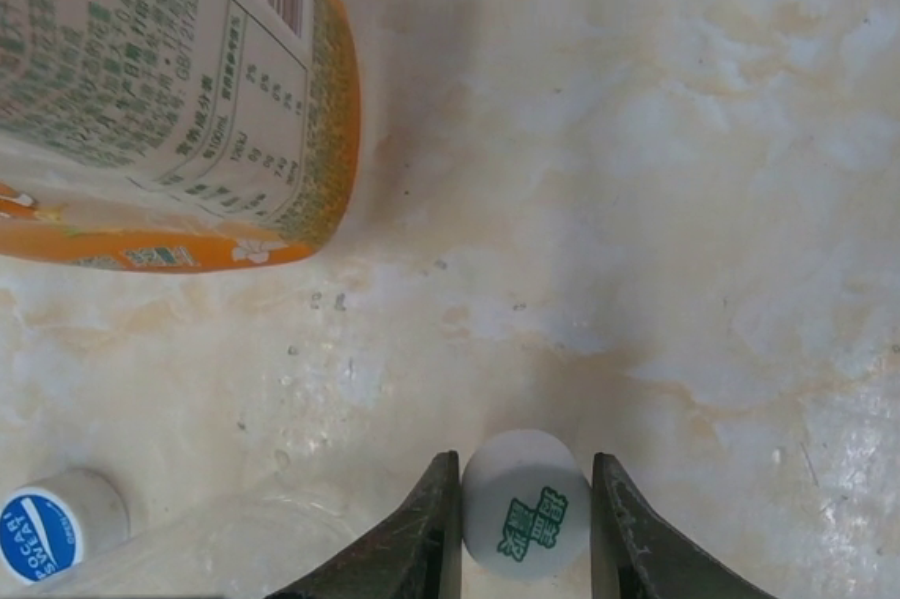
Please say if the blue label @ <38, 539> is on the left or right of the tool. Left
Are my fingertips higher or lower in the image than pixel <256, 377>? Lower
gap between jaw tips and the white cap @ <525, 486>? 0.6 inches
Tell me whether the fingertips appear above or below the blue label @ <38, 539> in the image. Above
